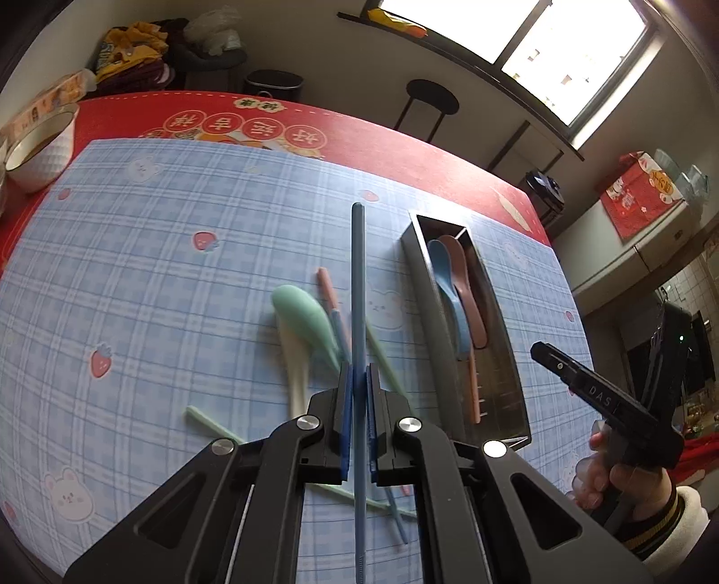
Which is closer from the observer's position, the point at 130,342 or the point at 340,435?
the point at 340,435

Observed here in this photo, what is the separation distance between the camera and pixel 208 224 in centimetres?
25.5

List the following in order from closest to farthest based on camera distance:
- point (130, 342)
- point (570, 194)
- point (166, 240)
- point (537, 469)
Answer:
point (130, 342), point (166, 240), point (537, 469), point (570, 194)

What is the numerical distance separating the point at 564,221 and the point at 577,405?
6.274 ft

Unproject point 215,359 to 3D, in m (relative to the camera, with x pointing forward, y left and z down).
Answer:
(0.201, 0.115, 0.049)

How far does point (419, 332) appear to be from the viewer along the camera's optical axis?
0.284 meters

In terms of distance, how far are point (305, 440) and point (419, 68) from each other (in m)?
1.313

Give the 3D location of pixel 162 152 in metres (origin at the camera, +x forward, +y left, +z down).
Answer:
(0.276, 0.271, -0.204)

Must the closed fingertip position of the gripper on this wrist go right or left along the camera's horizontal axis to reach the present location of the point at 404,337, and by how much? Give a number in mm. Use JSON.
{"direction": "right", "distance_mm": 47}

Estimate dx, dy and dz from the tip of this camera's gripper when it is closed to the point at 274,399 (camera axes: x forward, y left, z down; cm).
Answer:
(7.4, 6.5, 4.5)

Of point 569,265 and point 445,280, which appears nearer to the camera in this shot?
point 445,280

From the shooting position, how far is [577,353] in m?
0.387

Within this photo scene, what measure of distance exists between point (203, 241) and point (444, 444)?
26.9 centimetres

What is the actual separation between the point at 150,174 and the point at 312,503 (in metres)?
0.402

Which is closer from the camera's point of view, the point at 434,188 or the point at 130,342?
the point at 130,342

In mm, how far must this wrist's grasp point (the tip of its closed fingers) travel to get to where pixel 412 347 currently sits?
153

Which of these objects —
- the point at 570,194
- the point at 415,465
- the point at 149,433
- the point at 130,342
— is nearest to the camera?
the point at 415,465

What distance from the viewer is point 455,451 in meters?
0.067

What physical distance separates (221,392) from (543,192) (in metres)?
1.406

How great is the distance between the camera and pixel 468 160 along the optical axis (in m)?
1.276

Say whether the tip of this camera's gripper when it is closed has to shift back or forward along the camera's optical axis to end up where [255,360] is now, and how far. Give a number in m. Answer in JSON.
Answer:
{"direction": "forward", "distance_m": 0.082}

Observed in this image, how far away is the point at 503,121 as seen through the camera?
1040 millimetres

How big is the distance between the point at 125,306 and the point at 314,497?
0.230 meters

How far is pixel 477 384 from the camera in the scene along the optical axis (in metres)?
0.274

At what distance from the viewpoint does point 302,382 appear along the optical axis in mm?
211

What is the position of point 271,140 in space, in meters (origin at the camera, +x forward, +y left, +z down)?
(0.357, 0.130, -0.241)

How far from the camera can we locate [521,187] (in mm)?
1120
